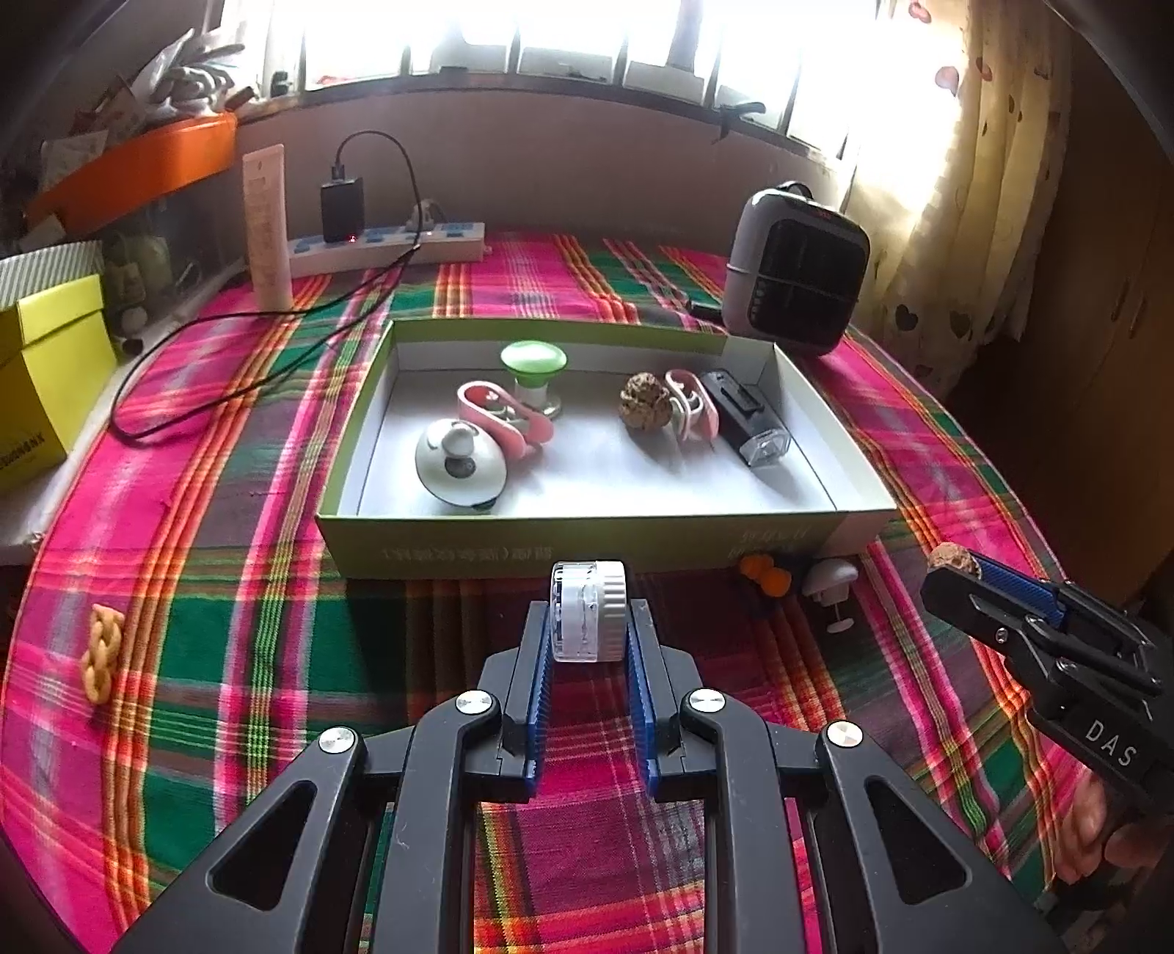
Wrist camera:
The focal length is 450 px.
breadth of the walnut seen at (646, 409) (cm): 2.5
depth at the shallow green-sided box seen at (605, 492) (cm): 20.4
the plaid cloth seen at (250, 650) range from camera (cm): 12.7
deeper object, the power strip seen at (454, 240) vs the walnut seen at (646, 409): power strip
